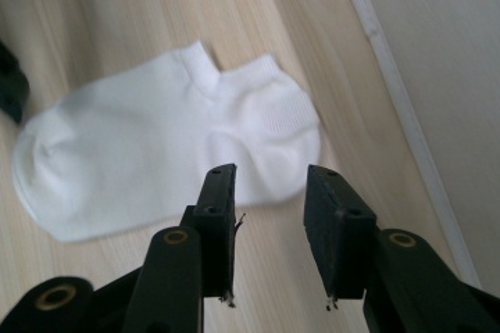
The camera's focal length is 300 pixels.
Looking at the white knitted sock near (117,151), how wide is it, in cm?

About 8.4 centimeters across.

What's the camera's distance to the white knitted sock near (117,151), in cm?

16.1 centimeters, roughly.

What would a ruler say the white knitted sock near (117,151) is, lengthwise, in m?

Roughly 0.165 meters.

